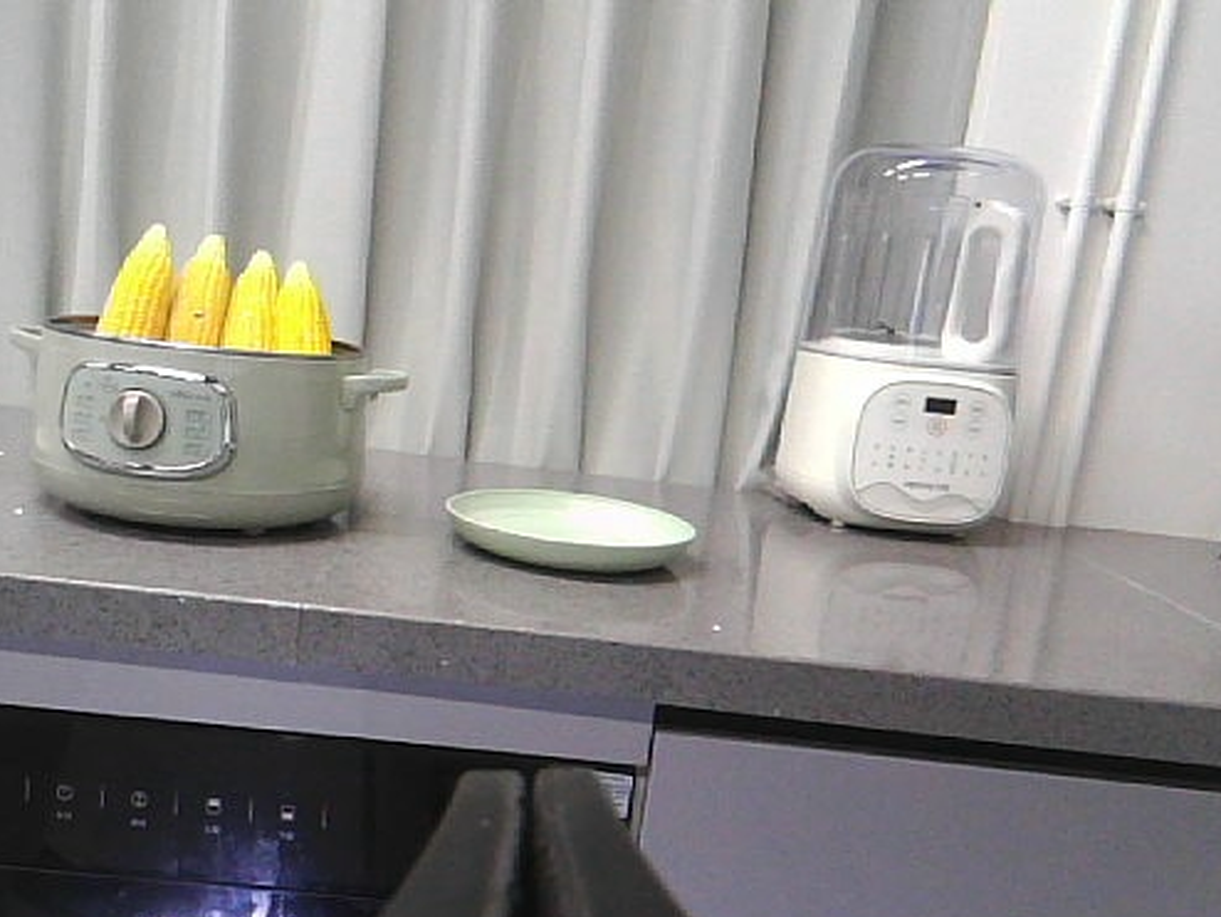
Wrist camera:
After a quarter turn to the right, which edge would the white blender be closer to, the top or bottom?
bottom

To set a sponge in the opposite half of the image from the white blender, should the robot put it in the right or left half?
left

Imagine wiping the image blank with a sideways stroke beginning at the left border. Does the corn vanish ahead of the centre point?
yes

